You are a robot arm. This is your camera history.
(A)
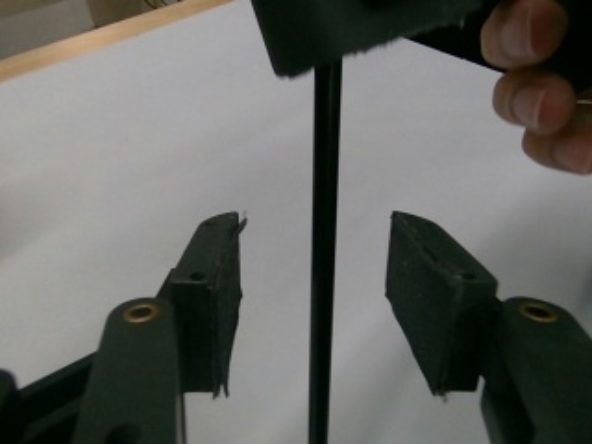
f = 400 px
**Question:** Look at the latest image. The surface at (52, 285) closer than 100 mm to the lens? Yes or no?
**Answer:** no

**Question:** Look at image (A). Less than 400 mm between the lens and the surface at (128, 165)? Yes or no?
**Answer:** yes

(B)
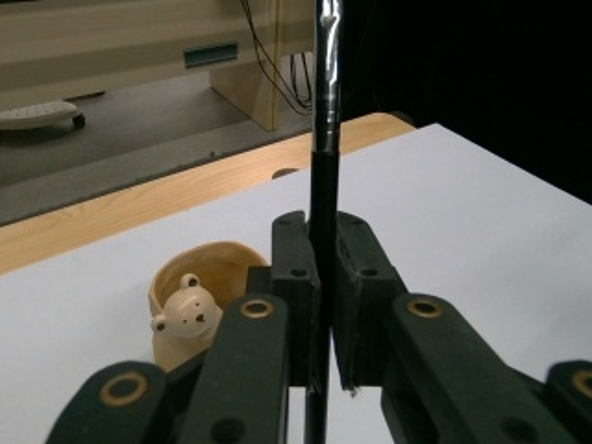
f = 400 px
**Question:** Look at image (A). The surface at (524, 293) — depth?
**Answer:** Along the camera's viewing axis, the surface at (524, 293) is 220 mm out.

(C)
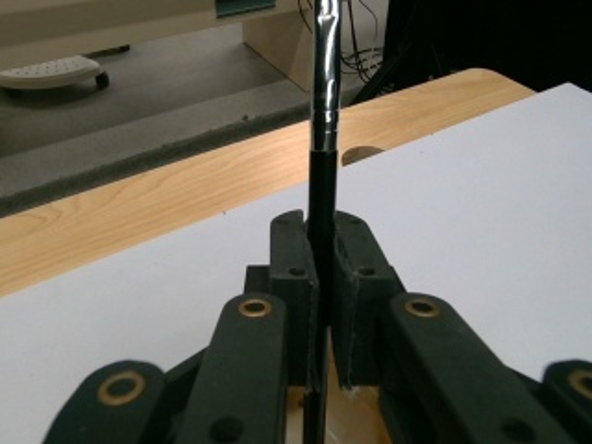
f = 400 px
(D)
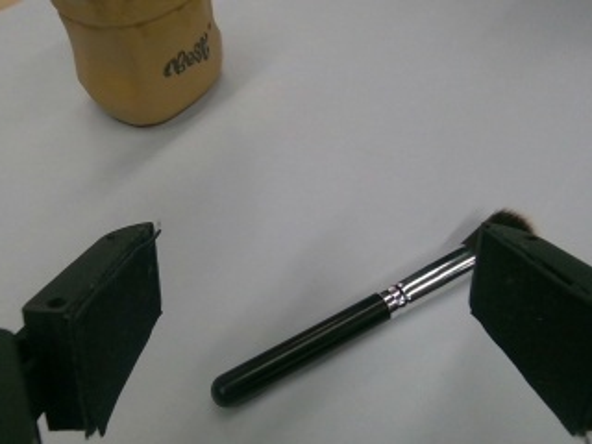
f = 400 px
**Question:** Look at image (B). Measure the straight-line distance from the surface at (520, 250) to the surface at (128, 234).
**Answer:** The 3D distance between the surface at (520, 250) and the surface at (128, 234) comes to 387 mm.

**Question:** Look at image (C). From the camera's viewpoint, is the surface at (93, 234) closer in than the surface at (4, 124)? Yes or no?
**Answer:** yes

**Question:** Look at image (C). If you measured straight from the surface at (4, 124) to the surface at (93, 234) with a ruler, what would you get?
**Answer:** The distance of the surface at (4, 124) from the surface at (93, 234) is about 1483 mm.

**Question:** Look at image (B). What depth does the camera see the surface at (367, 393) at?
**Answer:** The surface at (367, 393) appears at a camera distance of 283 mm.

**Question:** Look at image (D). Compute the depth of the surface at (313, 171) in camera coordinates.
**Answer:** The camera's distance to the surface at (313, 171) comes out to 211 mm.

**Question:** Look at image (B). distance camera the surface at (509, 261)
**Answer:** The depth of the surface at (509, 261) is 397 mm.

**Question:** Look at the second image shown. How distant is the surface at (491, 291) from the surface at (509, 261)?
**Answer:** Taking depth into account, the surface at (509, 261) and the surface at (491, 291) are 51 mm apart.

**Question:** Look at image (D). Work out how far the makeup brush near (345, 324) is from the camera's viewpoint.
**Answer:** In camera coordinates, the makeup brush near (345, 324) has a depth of 156 mm.

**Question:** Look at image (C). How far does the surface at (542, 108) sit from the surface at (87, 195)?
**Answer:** The actual distance between the surface at (87, 195) and the surface at (542, 108) is close to 427 mm.

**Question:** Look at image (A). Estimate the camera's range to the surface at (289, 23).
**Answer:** The surface at (289, 23) has a depth from the camera of 73 mm.

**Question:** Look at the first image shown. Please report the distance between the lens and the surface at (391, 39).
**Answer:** In camera coordinates, the surface at (391, 39) has a depth of 75 mm.

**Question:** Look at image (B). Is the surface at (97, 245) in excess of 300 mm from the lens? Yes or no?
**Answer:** yes

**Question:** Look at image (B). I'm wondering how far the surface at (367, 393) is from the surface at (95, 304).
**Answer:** The distance from the surface at (95, 304) to the surface at (367, 393) is 223 mm.

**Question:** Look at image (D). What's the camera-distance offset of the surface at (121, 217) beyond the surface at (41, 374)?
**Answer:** The depth of the surface at (121, 217) minus the depth of the surface at (41, 374) comes out to 130 mm.

